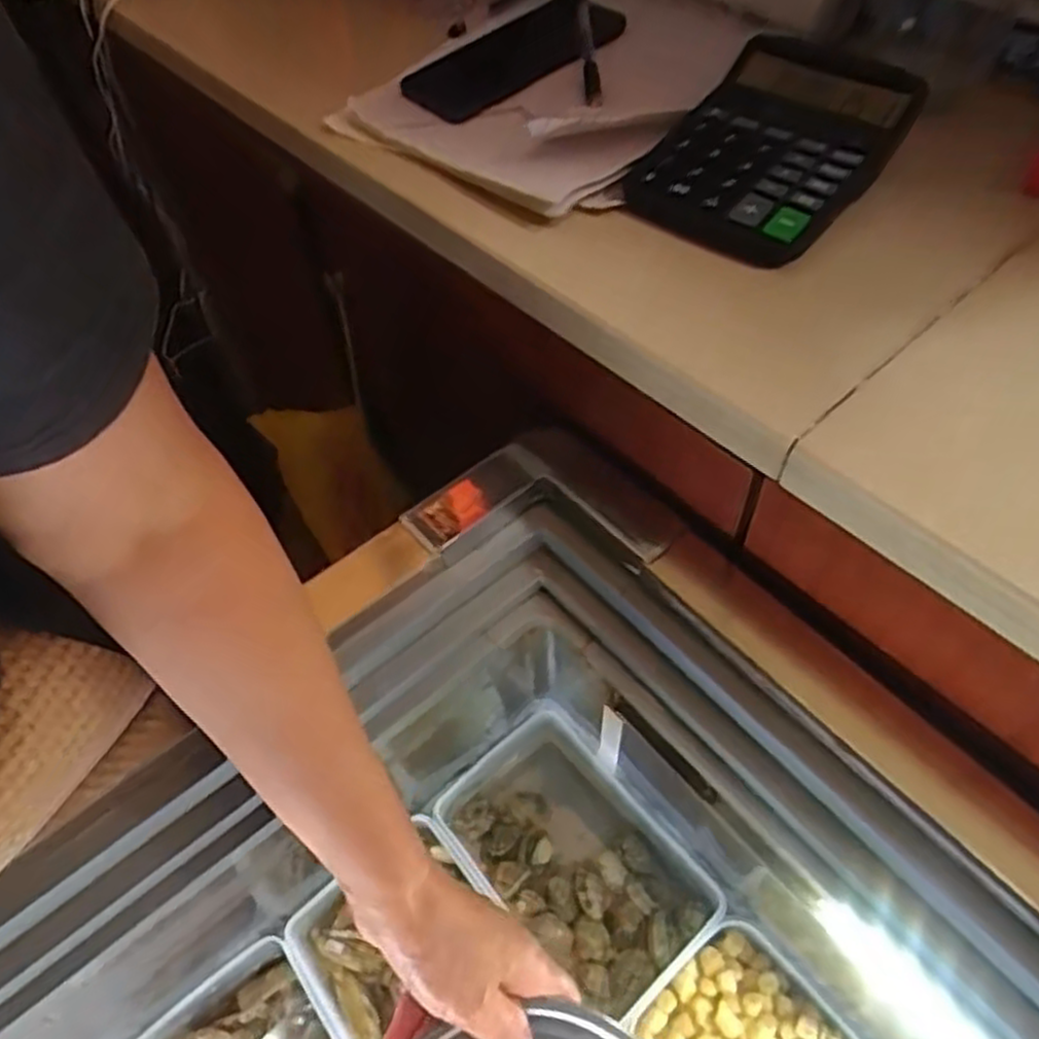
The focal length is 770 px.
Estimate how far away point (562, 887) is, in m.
0.529
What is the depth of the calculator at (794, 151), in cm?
46.6
